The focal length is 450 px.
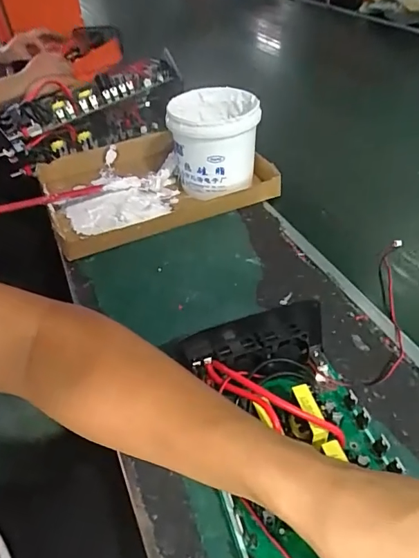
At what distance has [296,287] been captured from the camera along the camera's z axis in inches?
19.65

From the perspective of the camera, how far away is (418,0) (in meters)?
1.298

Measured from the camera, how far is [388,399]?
384 mm

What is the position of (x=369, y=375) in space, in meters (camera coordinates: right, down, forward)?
(0.144, 0.087, 0.403)

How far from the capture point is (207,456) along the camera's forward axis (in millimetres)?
264

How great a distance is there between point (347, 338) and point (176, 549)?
23.8 centimetres

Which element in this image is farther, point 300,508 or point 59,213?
point 59,213

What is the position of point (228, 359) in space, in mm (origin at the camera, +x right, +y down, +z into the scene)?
(16, 66, 366)

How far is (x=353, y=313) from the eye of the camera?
46.5 cm

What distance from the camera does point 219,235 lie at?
585 mm

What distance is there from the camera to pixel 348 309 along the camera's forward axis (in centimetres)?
46.9

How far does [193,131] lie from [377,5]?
1223 millimetres

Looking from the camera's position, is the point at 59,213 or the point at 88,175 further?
the point at 88,175

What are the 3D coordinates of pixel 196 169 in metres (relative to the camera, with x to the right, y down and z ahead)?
(-0.018, -0.149, 0.610)

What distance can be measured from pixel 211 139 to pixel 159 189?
133 mm

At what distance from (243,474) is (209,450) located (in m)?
0.025

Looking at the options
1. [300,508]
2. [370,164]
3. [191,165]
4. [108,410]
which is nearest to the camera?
[300,508]

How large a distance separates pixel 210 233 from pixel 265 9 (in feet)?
3.895

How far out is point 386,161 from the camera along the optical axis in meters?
1.386

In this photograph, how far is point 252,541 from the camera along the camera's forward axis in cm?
30.3

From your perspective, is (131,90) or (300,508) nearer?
(300,508)

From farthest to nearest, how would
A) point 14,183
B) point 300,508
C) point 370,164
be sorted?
1. point 370,164
2. point 14,183
3. point 300,508

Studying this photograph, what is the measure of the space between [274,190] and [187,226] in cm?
13.8
